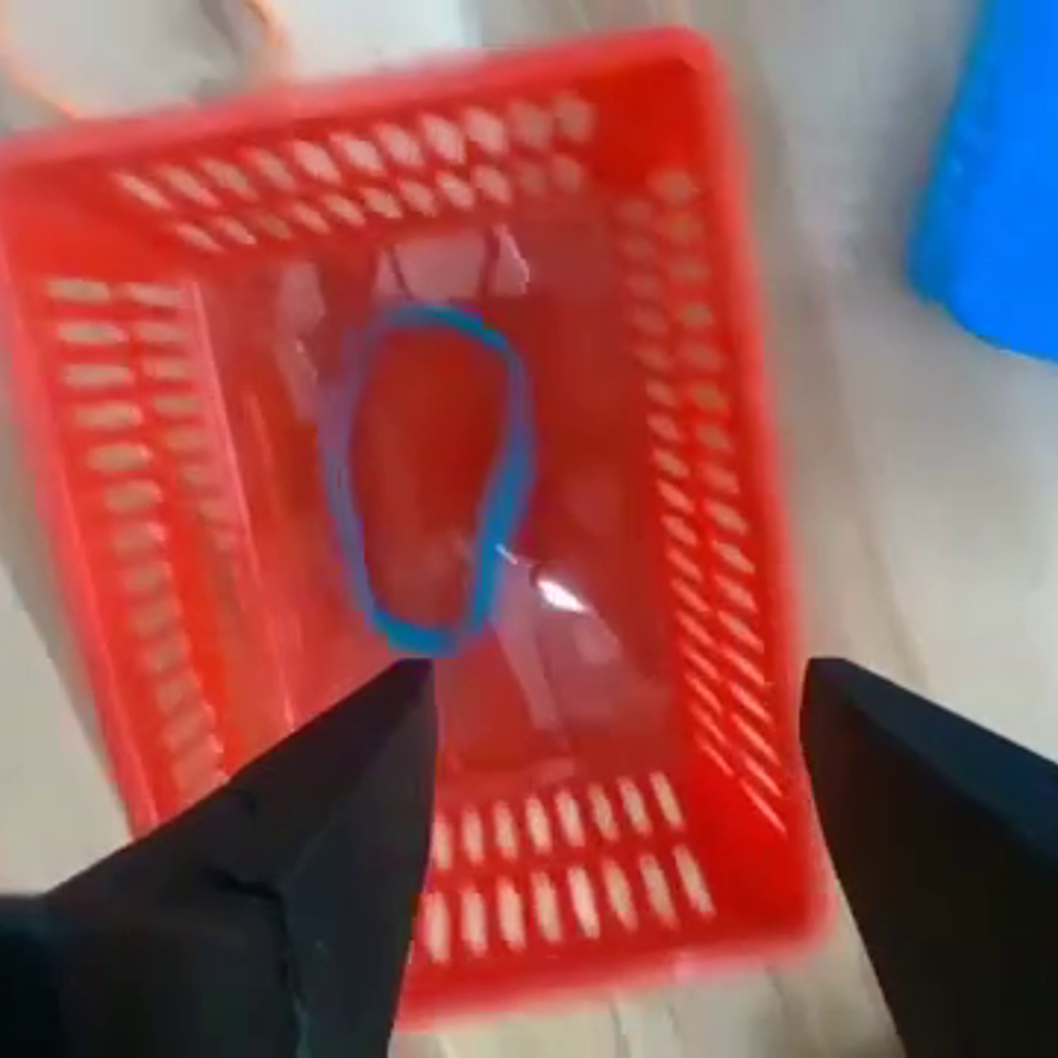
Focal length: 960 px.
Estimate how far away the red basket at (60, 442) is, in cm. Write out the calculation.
Actual size ≈ 11.2 cm
Edge pixels: (72, 608), (776, 488)
Size in the image = sqrt((776 - 72)^2 + (608 - 488)^2) = 714 px
Depth = focal length * actual size / size in the image = 960 * 11.2 / 714 = 15.1 cm
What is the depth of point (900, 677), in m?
0.220
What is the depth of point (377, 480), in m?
0.201
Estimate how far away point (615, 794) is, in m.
0.215
